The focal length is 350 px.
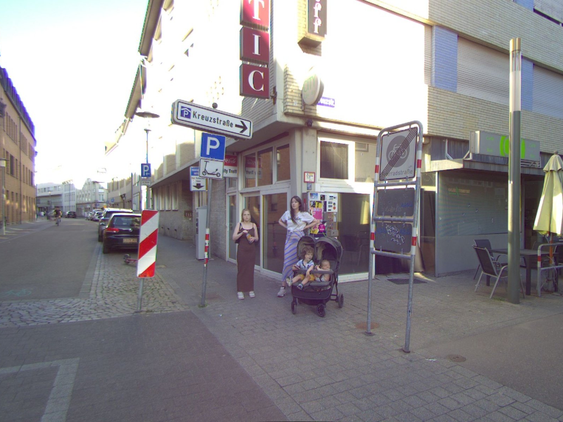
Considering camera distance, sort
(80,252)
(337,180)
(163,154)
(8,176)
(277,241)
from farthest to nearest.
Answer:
(8,176)
(163,154)
(80,252)
(277,241)
(337,180)

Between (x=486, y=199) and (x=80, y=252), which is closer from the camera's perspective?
(x=486, y=199)

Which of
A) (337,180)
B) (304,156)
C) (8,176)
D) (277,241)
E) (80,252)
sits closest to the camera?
(304,156)

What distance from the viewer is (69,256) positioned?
11276 millimetres

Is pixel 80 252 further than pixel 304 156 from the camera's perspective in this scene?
Yes

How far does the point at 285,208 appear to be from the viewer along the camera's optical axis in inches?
253

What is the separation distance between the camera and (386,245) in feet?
13.8

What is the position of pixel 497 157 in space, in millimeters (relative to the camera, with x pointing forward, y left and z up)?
(9215, -5941, 1436)

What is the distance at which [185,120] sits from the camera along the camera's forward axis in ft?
18.7

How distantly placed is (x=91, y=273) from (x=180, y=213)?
1010 centimetres

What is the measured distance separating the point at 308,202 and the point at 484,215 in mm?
5575

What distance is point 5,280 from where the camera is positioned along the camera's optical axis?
744 centimetres

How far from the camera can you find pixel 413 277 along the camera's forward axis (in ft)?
25.1

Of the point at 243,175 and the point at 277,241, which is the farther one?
the point at 243,175

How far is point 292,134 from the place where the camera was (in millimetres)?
6883

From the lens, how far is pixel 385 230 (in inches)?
168

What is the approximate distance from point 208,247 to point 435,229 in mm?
6977

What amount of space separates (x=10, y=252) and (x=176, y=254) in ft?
17.7

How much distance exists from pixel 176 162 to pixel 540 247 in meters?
13.2

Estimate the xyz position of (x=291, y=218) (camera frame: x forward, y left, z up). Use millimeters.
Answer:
(6307, -189, -129)

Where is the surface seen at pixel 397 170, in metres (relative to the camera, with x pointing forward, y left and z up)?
(4.20, -1.43, 0.49)

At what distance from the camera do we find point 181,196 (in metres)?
18.4

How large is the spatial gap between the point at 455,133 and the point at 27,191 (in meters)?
59.6
